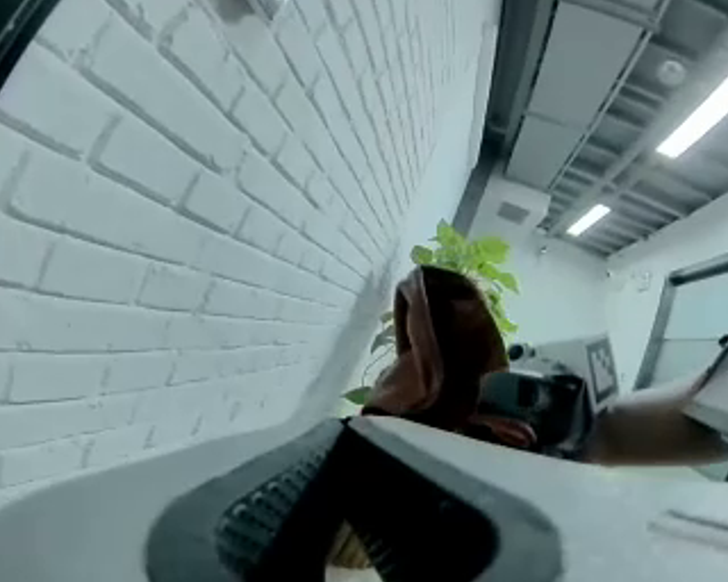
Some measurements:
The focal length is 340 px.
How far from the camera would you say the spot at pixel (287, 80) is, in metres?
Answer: Roughly 0.436 metres
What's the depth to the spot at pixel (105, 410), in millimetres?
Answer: Roughly 371 millimetres
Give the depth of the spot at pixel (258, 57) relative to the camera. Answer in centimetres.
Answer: Roughly 36.3 centimetres
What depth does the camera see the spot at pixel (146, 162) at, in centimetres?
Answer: Roughly 29.7 centimetres
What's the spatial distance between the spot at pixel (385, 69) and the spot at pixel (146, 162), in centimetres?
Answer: Roughly 62.9 centimetres
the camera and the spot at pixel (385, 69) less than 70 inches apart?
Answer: Yes
